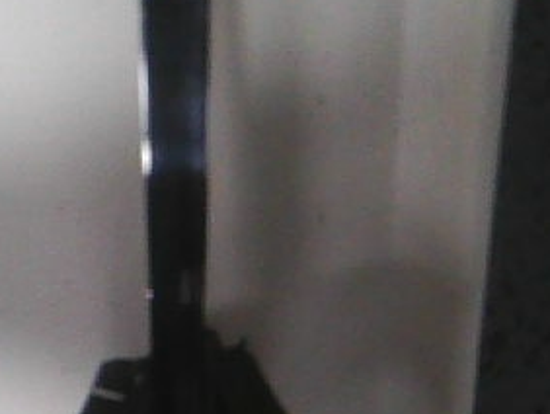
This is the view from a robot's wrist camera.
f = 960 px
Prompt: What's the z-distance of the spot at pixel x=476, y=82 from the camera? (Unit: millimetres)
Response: 120 millimetres

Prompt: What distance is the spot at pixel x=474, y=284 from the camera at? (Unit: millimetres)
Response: 130 millimetres

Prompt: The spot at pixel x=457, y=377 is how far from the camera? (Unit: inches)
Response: 5.3 inches

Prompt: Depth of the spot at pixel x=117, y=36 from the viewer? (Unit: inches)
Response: 4.5 inches

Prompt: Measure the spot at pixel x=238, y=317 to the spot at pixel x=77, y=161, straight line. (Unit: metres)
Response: 0.030 metres

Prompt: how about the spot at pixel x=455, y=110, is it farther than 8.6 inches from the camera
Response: no

